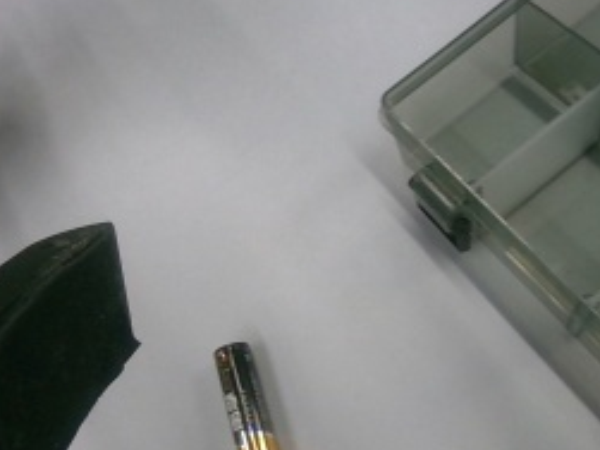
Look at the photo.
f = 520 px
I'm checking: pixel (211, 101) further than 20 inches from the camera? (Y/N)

N

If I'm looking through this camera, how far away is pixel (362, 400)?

7.2 inches

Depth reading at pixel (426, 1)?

9.8 inches

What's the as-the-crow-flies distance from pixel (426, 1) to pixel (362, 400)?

7.4 inches

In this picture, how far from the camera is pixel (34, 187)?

11.2 inches

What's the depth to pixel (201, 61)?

11.1 inches

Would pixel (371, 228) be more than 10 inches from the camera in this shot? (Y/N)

N

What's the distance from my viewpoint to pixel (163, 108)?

10.9 inches

